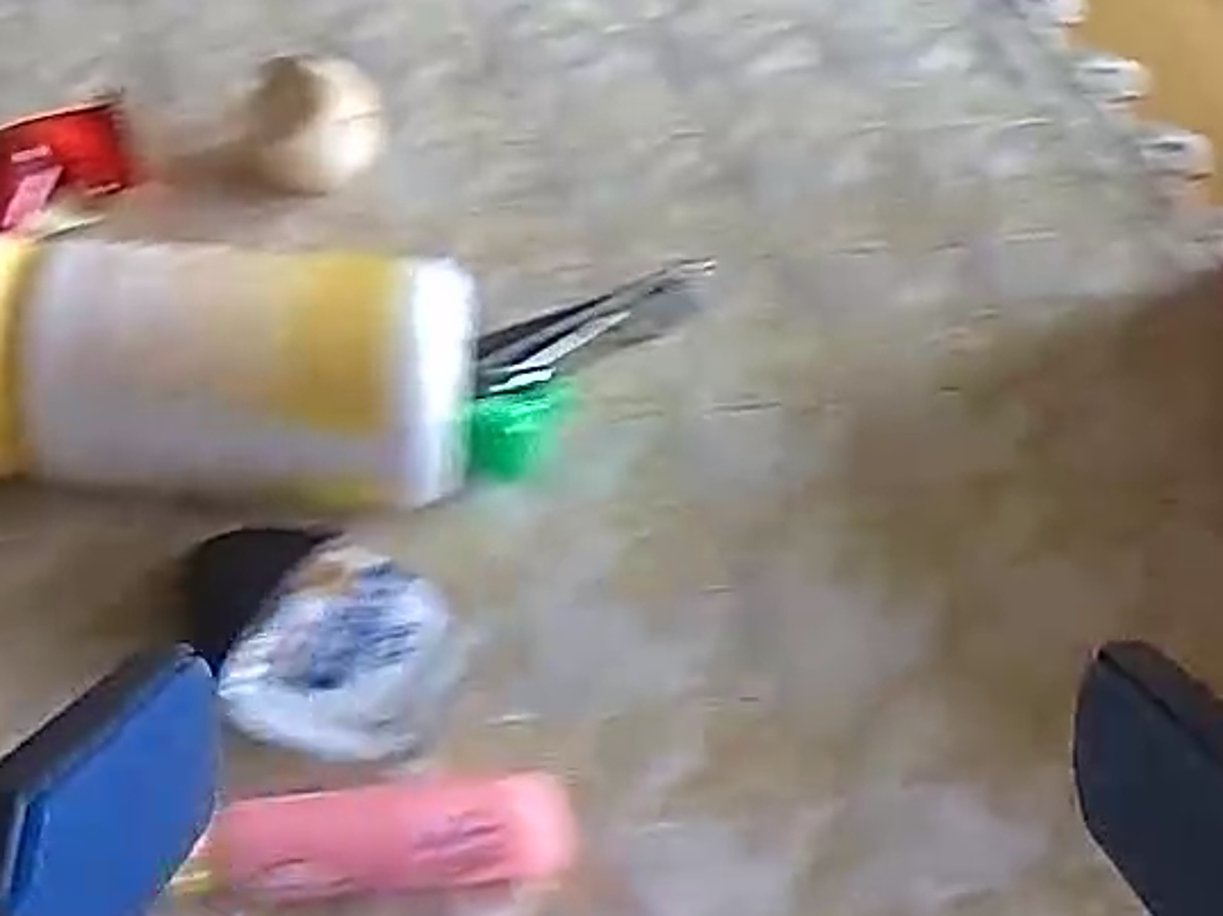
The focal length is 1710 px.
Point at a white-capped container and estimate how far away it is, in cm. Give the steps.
Position in the image: (242, 374)
Opposite edges: (148, 488), (168, 245)
Size in pixels = √((168 - 148)² + (488 - 245)²) = 244 px
Real size ≈ 4.3 cm
Distance = focal length × real size / size in pixels = 1710 × 4.3 / 244 = 30.1 cm
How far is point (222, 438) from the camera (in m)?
0.284
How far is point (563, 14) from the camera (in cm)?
44.1
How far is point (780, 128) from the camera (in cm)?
41.3
